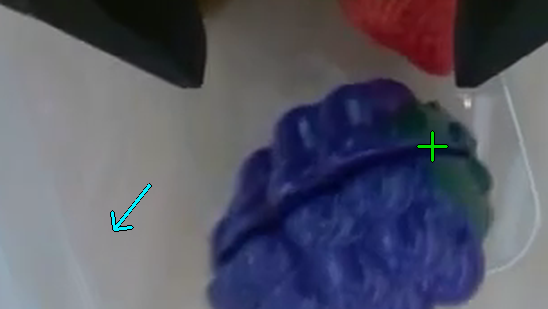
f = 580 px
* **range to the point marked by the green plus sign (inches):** 4
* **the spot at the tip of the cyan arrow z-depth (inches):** 6
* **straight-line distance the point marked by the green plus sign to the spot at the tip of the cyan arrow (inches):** 4
